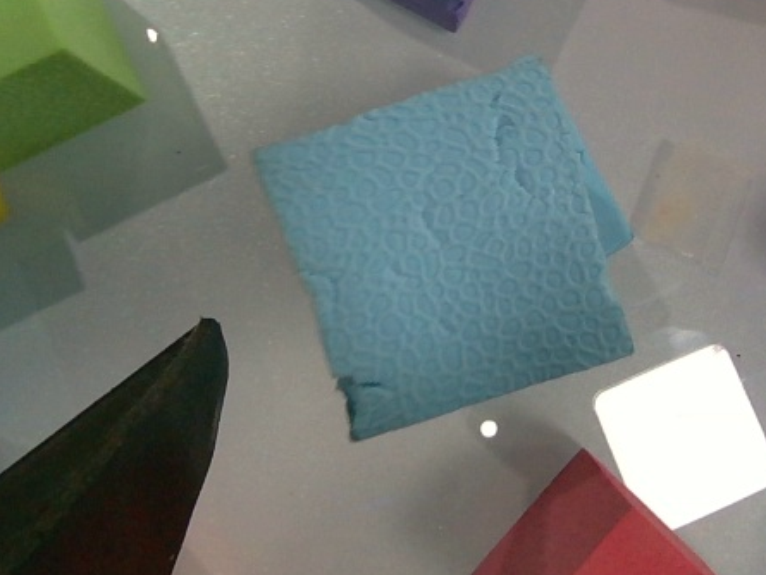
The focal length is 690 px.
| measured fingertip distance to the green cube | 0.17m |
